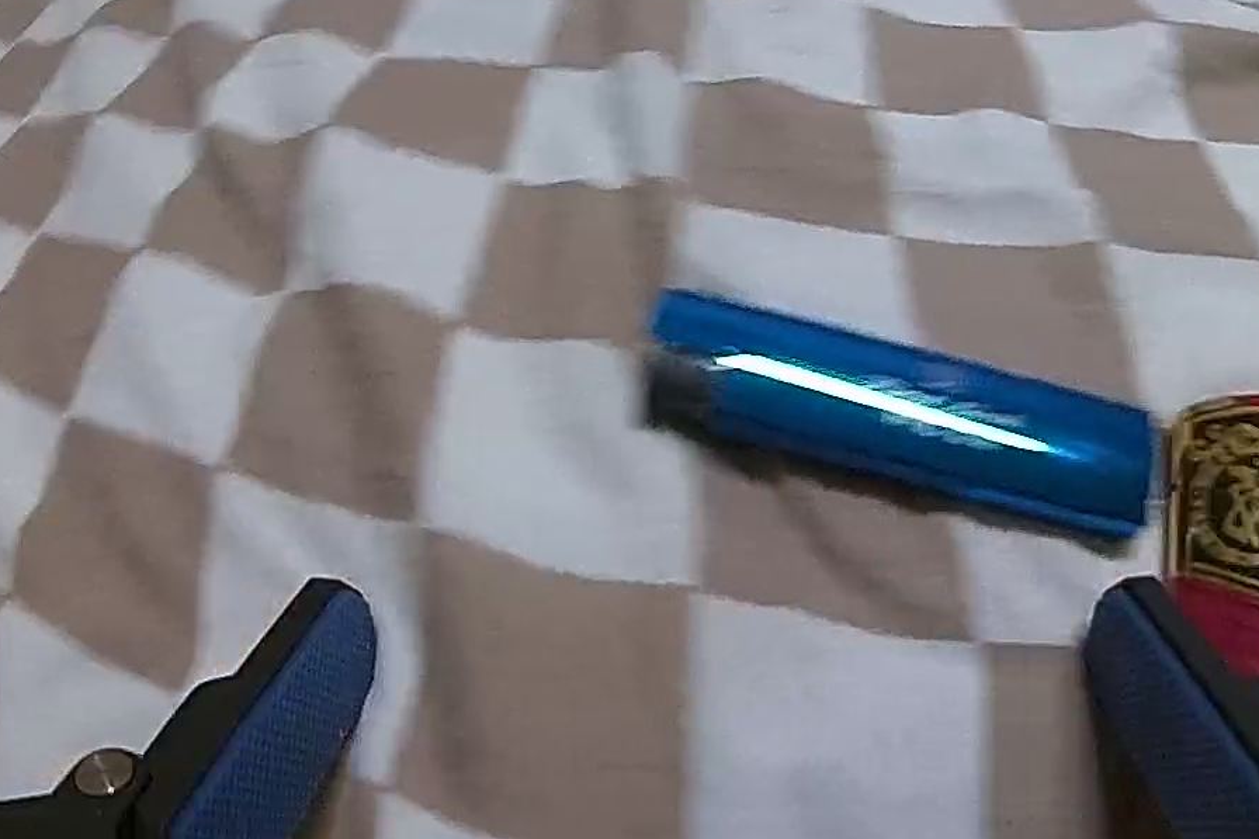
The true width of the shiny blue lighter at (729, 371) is 1.9 cm.
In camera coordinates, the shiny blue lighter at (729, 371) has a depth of 12.1 cm.
